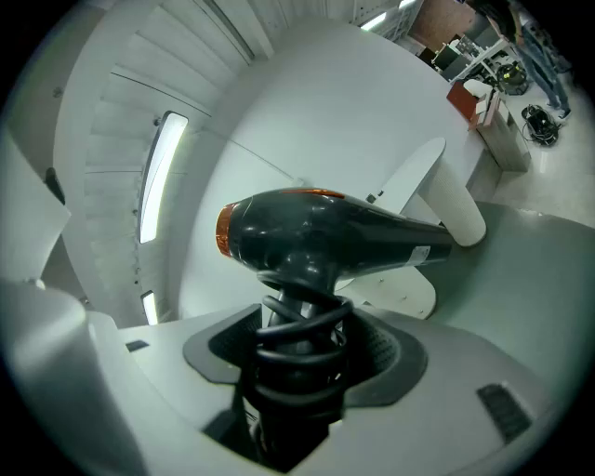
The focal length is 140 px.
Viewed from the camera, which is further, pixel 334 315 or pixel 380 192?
pixel 380 192

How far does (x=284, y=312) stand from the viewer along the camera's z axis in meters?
0.09

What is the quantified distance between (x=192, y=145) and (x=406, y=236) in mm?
1789

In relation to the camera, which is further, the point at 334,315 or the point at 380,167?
the point at 380,167

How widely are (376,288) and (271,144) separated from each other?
1277mm

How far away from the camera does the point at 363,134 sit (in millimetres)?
887

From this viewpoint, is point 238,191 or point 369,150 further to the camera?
point 238,191

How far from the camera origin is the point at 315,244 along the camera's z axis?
0.10 meters

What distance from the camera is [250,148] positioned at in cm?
106.7

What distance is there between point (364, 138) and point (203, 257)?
2.03 metres

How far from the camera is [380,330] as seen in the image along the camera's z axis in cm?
6.2

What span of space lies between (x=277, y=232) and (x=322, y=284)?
0.05 m

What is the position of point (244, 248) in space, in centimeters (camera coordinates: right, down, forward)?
(-4.3, 1.0, 10.9)

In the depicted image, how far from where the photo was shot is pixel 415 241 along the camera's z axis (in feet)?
0.34

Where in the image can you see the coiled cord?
(298, 339)

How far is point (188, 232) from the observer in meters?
1.45

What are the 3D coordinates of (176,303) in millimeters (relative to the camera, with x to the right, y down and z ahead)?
(-2342, 1297, 2026)

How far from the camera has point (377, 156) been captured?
0.92m
